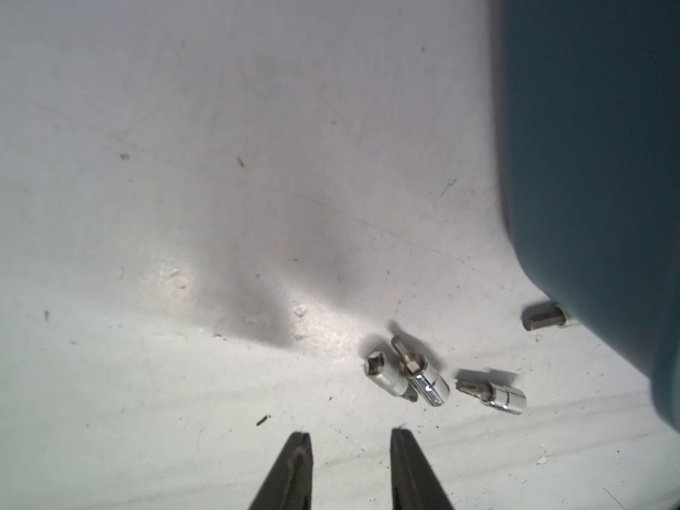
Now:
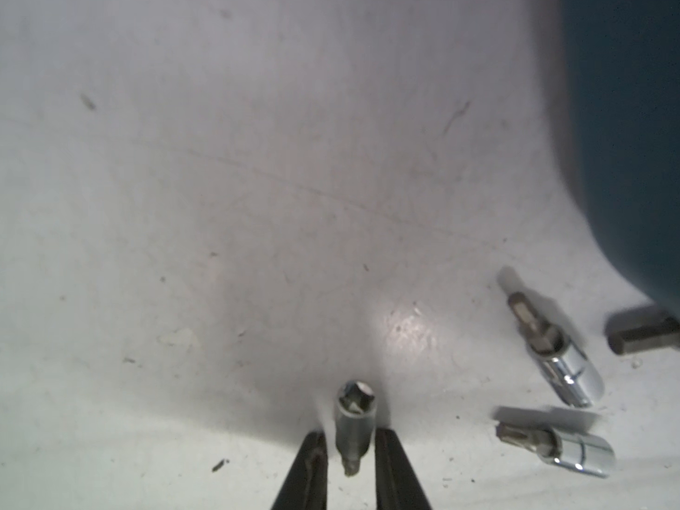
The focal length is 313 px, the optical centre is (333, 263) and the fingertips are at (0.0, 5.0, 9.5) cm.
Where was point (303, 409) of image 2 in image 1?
[332, 372]
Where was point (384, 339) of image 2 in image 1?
[392, 320]
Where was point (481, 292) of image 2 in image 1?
[453, 289]
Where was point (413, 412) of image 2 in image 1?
[404, 374]
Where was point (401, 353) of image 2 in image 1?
[402, 330]
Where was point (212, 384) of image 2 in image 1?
[273, 354]
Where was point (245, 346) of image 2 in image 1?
[301, 325]
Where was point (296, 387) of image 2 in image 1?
[330, 355]
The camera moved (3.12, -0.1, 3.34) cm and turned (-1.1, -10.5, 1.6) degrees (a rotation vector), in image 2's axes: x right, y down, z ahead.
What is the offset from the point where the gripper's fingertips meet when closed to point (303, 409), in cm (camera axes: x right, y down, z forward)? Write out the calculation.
Match in image 1: (332, 372)
Lens distortion: small
Corrected for the turn = (332, 372) rotated by (1.1, 10.5, -1.6) degrees = (393, 366)
Disparity in x = 393 - 303 = 90 px
Pixels from centre = 393 - 333 = 60 px
Depth = (focal length × move right - pixels from centre × move ahead) / disparity = (313 × 3.12 - 60 × 3.34) / 90 = (976.56 - 200.4) / 90 = 776.16 / 90 = 8.6 cm
Right of the camera ≈ -0.8 cm
Down from the camera ≈ 3.8 cm
From the fingertips = (right, down, depth) - fingertips = (-0.8, 3.8, 8.6) - (0.0, 5.0, 9.5) = (-0.8, -1.2, -0.9) cm
Is that point where the fingertips would close? maybe
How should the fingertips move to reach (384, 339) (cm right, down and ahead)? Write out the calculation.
Match in image 1: (392, 320)
Lens distortion: small
Corrected for the turn = (392, 320) rotated by (1.1, 10.5, -1.6) degrees = (456, 314)
Disparity in x = 456 - 384 = 72 px
Pixels from centre = 456 - 333 = 123 px
Depth = (focal length × move right - pixels from centre × move ahead) / disparity = (313 × 3.12 - 123 × 3.34) / 72 = (976.56 - 410.82) / 72 = 565.74 / 72 = 7.9 cm
Right of the camera = (x - centre x) × depth / focal length = (384 - 333) × 7.9 / 313 = 1.3 cm
Down from the camera = (y - centre y) × depth / focal length = (339 - 263) × 7.9 / 313 = 1.9 cm
From the fingertips = (right, down, depth) - fingertips = (1.3, 1.9, 7.9) - (0.0, 5.0, 9.5) = (1.3, -3.1, -1.6) cm
Is that point where the fingertips would close? no
